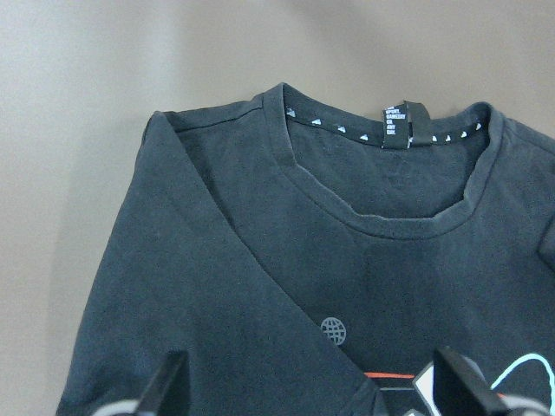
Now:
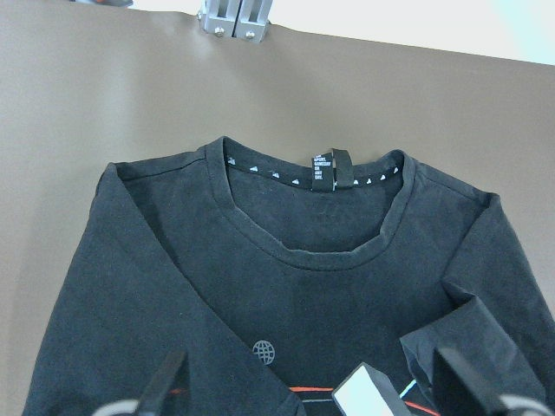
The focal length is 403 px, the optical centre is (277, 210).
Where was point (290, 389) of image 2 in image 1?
[366, 375]
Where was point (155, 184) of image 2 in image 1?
[207, 136]
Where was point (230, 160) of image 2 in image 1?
[289, 112]
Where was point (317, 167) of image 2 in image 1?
[390, 121]
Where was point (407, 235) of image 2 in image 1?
[494, 201]
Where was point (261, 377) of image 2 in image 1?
[332, 360]
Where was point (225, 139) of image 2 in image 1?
[284, 86]
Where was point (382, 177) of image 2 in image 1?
[463, 134]
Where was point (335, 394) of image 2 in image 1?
[416, 383]
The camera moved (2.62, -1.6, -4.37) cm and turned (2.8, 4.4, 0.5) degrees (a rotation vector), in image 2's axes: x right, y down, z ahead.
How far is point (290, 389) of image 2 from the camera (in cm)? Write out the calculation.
In image 1: (366, 375)
Lens distortion: small
With the camera's turn undone = (366, 375) rotated by (-2.8, -4.4, -0.5) degrees = (337, 395)
Disparity in x = 337 - 290 = 47 px
Pixels from centre = 337 - 277 = 60 px
Depth = (focal length · move right - pixels from centre · move ahead) / disparity = (403 · 2.62 - 60 · (-4.37)) / 47 = (1055.86 - (-262.2)) / 47 = 1318.06 / 47 = 28.0 cm
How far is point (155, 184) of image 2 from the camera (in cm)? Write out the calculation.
In image 1: (207, 136)
Lens distortion: small
With the camera's turn undone = (207, 136) rotated by (-2.8, -4.4, -0.5) degrees = (175, 156)
Disparity in y = 156 - 184 = -28 px
Pixels from centre = 156 - 210 = -54 px
Depth = (focal length · move down - pixels from centre · move ahead) / disparity = (403 · (-1.6) - (-54) · (-4.37)) / (-28) = (-644.8 - 235.98) / (-28) = -880.78 / (-28) = 31.5 cm
